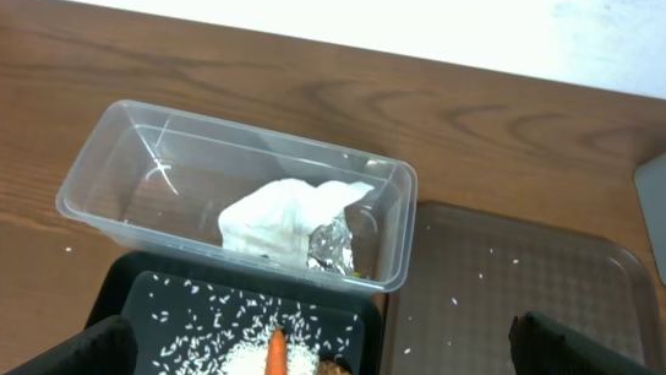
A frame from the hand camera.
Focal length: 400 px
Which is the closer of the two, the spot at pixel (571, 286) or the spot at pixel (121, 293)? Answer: the spot at pixel (121, 293)
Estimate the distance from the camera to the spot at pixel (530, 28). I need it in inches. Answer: 21.3 inches
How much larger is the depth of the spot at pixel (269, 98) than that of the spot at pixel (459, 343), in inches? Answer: 5.0 inches
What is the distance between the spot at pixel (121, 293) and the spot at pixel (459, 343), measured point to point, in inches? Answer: 13.8 inches
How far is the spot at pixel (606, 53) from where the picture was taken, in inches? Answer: 22.0 inches
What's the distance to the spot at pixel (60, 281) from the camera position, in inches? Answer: 15.9 inches
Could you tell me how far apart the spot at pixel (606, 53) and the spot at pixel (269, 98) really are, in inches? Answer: 18.6 inches
